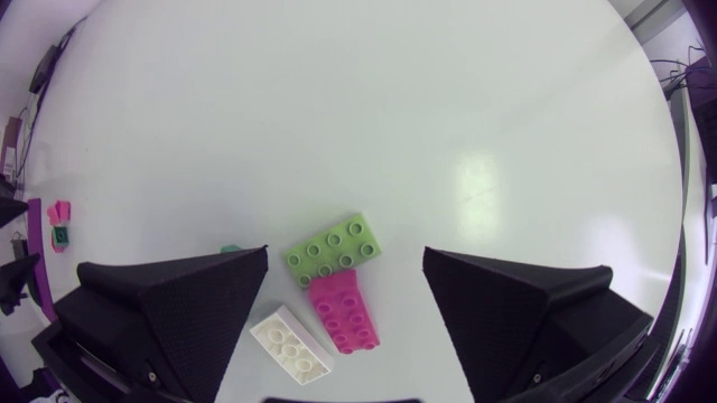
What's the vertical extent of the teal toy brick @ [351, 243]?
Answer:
2.0 centimetres.
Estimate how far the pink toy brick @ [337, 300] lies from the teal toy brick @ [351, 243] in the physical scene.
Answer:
4.0 centimetres.
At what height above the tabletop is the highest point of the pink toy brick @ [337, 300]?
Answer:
3.7 centimetres.
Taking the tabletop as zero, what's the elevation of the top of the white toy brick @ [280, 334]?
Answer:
2.3 centimetres.
